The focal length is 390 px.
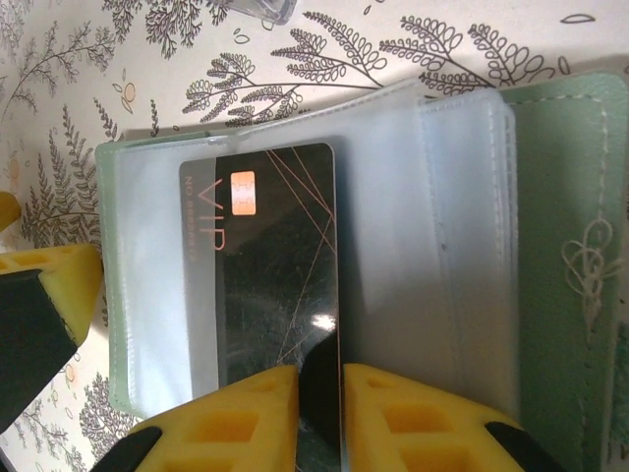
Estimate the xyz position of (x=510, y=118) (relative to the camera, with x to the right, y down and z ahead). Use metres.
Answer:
(0.037, -0.022, 0.072)

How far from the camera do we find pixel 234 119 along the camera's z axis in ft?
0.386

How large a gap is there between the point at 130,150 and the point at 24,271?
2.19 inches

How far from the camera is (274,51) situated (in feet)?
0.352

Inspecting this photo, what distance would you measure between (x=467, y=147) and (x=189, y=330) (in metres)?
0.101

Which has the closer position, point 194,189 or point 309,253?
point 309,253

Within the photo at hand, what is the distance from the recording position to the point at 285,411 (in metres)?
0.069

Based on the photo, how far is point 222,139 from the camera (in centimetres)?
11.8

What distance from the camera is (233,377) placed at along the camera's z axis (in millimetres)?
109

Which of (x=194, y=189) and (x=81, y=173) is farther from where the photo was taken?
(x=81, y=173)

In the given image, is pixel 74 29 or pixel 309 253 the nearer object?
pixel 309 253

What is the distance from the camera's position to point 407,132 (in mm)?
83

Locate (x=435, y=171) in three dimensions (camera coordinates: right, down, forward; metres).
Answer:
(0.025, -0.013, 0.080)

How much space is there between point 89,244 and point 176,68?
83 mm

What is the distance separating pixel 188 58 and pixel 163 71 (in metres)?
0.014

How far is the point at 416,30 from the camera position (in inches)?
3.32

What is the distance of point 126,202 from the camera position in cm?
14.7

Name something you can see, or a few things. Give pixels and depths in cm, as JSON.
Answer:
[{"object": "open card holder", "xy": [566, 196], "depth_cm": 7.0}]
